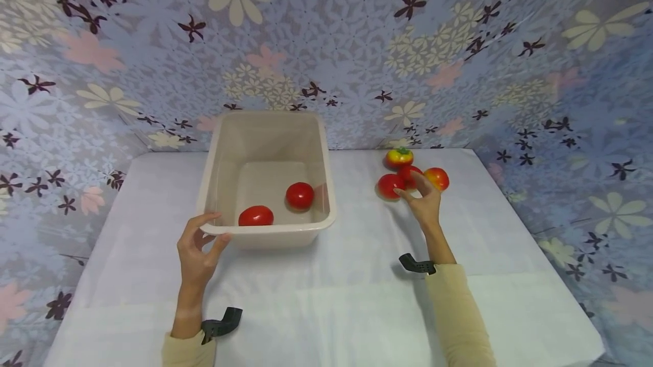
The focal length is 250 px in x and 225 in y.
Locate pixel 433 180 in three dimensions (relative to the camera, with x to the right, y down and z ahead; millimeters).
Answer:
(289, -8, 624)

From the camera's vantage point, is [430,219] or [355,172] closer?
[430,219]

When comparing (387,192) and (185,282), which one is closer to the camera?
(185,282)

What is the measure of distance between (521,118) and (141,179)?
97.3cm

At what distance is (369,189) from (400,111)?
0.755ft

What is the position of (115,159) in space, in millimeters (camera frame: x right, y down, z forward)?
(-505, -65, 610)

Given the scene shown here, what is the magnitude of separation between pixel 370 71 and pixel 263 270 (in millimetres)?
478

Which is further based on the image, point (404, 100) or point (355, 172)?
point (355, 172)

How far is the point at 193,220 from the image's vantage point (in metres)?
0.371

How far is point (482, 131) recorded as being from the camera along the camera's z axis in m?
0.716

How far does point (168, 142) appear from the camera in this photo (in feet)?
2.090

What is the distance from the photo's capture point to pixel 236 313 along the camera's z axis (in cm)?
41.0

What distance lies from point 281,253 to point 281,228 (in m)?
0.122

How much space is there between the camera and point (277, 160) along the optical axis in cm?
69.3

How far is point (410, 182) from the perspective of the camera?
646 millimetres

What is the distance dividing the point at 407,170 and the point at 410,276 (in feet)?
0.950

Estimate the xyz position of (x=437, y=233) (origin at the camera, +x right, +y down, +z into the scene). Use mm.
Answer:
(235, 112, 487)

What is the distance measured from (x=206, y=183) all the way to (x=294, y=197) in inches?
8.27

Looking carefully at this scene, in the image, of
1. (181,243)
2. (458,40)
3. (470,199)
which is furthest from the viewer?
(470,199)

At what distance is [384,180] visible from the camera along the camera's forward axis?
0.650 m

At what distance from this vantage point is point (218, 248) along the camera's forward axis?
1.231 feet

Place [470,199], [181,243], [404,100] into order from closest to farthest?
1. [181,243]
2. [404,100]
3. [470,199]

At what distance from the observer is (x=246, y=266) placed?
512 mm
